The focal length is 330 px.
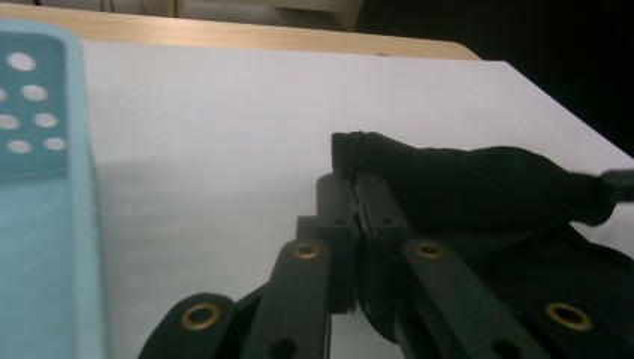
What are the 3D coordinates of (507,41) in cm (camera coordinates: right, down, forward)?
(55.4, -40.4, 93.7)

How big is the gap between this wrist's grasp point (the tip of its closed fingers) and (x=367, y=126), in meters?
0.21

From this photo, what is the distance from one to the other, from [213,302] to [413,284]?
3.9cm

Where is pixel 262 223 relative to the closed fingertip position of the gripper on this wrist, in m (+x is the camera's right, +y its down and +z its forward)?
(-0.045, 0.021, 0.096)

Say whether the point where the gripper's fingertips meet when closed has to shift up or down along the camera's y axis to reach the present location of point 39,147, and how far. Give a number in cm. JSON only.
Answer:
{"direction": "up", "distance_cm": 2.5}

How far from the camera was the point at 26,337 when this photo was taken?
0.441 ft

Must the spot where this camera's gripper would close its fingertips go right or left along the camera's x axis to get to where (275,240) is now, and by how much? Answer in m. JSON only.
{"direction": "left", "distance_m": 0.036}

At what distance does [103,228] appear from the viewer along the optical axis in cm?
17.8

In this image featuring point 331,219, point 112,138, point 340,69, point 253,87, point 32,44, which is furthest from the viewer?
point 340,69

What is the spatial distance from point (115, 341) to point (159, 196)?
84mm

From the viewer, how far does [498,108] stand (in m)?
0.44

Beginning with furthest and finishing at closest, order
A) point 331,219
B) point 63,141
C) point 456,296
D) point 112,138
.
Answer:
point 112,138
point 63,141
point 331,219
point 456,296

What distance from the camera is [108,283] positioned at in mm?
160

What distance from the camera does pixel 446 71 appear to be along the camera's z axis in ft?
1.53

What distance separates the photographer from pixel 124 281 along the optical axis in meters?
0.16

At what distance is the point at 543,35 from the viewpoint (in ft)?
2.76

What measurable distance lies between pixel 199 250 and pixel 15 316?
0.08 m

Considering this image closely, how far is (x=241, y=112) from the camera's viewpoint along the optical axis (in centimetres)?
27.5

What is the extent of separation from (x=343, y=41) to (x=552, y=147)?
0.32 m

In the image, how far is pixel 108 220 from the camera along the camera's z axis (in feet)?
0.59

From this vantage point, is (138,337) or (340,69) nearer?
(138,337)

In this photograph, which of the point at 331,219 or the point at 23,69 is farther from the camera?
the point at 23,69

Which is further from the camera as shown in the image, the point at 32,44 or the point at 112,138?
the point at 112,138

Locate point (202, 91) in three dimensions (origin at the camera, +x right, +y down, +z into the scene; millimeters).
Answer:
(-99, -76, 279)

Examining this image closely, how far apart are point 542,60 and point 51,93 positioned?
3.357 feet

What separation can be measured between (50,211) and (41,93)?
2.41 inches

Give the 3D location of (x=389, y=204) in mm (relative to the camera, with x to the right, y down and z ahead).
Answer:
(20, 7, 90)
